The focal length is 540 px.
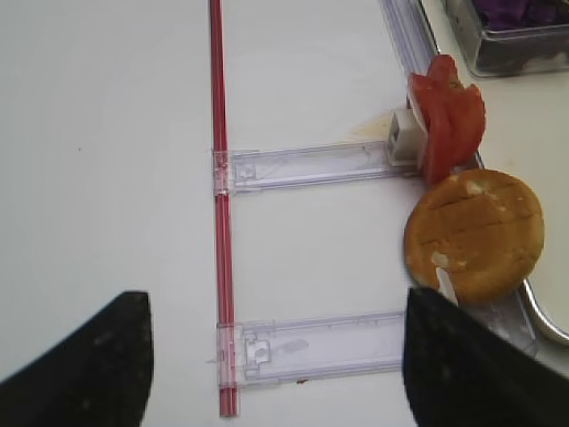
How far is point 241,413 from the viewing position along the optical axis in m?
0.320

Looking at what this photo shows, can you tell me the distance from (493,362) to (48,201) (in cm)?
38.4

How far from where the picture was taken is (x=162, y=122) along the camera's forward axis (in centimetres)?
44.2

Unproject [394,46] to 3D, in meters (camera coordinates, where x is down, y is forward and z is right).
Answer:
(-0.147, 0.477, 0.098)

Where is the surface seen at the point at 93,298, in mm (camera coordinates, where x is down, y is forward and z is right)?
(57, 362, -128)

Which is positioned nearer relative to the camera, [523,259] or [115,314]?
[115,314]

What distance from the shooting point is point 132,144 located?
0.431 m

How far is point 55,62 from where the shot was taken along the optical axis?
19.12 inches

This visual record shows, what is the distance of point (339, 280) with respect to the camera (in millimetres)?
361

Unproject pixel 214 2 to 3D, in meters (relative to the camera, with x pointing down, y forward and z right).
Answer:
(-0.204, 0.520, -0.068)

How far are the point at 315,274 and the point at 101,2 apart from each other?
36.0 cm

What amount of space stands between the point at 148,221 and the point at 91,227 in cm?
4.2

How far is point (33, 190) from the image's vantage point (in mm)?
411

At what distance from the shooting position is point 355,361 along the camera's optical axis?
0.333m

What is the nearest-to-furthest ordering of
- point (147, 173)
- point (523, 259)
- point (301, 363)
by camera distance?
1. point (523, 259)
2. point (301, 363)
3. point (147, 173)

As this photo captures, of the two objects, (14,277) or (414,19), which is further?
(414,19)

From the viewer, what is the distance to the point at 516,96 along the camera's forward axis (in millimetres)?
439

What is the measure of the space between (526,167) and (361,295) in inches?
6.38

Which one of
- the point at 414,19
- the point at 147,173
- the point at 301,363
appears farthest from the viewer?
the point at 414,19

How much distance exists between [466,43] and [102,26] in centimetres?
33.2

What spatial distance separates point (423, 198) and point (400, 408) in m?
0.137

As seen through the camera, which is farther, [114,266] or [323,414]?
[114,266]

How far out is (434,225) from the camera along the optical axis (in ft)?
1.164
